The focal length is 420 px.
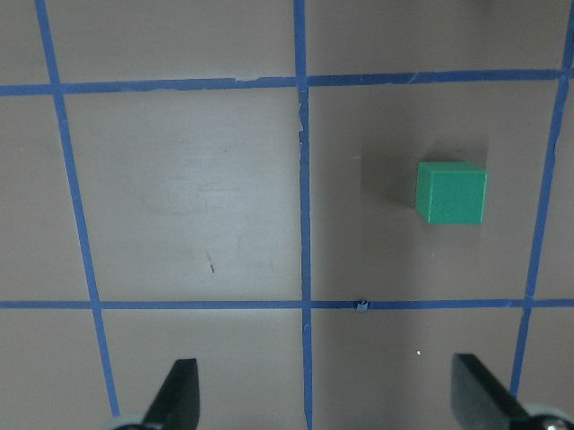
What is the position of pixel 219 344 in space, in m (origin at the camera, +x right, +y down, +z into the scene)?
(-0.082, 0.149, 0.485)

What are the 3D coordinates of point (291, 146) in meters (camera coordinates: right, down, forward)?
(0.002, -0.070, 0.413)

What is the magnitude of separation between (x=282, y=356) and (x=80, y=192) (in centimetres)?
28.8

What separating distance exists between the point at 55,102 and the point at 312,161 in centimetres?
26.1

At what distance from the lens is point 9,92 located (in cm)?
40.9

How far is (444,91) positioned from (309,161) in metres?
0.142

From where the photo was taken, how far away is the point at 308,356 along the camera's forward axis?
48.4 centimetres

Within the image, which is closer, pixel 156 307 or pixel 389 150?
pixel 389 150

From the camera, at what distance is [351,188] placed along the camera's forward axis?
0.423 meters

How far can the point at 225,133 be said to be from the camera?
412 millimetres

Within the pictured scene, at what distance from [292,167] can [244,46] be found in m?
0.122

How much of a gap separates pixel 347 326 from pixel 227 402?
17.9cm

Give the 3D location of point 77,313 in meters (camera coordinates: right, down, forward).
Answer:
(-0.245, 0.113, 0.481)

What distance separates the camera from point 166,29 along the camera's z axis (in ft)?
1.264

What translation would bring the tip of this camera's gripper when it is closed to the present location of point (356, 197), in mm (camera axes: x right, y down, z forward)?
(56, -77, 265)

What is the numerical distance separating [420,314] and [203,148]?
0.969ft

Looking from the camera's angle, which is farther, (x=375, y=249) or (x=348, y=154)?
(x=375, y=249)

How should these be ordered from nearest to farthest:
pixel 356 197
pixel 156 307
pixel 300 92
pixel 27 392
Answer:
pixel 300 92, pixel 356 197, pixel 156 307, pixel 27 392

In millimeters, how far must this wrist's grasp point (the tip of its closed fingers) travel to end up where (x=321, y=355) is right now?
340

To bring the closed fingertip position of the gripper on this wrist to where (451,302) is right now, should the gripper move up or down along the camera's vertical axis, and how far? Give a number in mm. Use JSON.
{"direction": "down", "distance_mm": 36}

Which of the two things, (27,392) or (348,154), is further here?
(27,392)

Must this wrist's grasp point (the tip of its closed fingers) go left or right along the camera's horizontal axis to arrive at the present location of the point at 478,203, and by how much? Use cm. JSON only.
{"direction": "right", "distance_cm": 15.6}

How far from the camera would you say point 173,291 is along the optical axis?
0.467 m

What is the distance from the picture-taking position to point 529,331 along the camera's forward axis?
46.2 centimetres

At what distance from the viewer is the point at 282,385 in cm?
49.8

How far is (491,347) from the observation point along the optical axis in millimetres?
470

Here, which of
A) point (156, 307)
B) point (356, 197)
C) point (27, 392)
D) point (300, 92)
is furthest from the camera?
point (27, 392)
